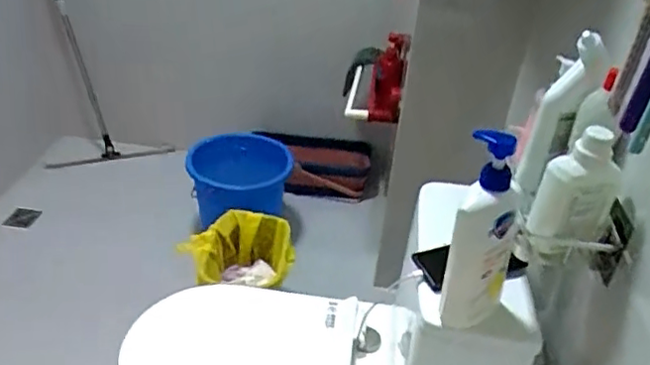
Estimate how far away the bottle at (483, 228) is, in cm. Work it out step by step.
Opposite edges: (505, 132), (464, 328)
Actual size ≈ 25.2 cm
Size in pixels = sqrt((505 - 464)^2 + (328 - 132)^2) = 200 px
Focal length ≈ 600 px
Depth = focal length * actual size / size in pixels = 600 * 25.2 / 200 = 75.6 cm
